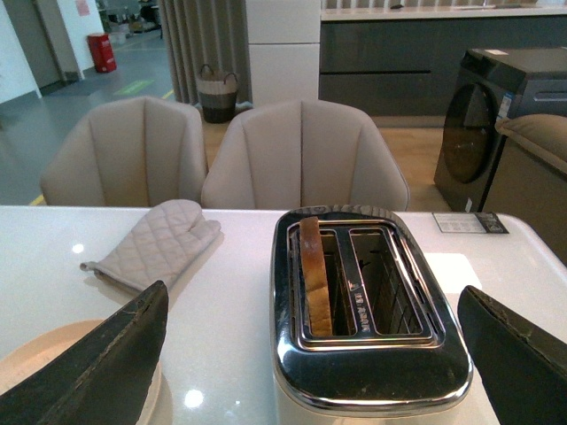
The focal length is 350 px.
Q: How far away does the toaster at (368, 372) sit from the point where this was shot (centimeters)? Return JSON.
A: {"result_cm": 24.6}
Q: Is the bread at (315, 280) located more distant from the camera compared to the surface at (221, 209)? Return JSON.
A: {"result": false}
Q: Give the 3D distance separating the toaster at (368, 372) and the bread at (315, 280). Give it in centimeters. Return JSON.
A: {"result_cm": 8.8}
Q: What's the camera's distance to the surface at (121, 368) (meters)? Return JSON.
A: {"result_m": 0.075}
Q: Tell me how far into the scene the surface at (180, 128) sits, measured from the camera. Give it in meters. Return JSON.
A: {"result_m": 0.926}
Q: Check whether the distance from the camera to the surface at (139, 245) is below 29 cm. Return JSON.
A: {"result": false}
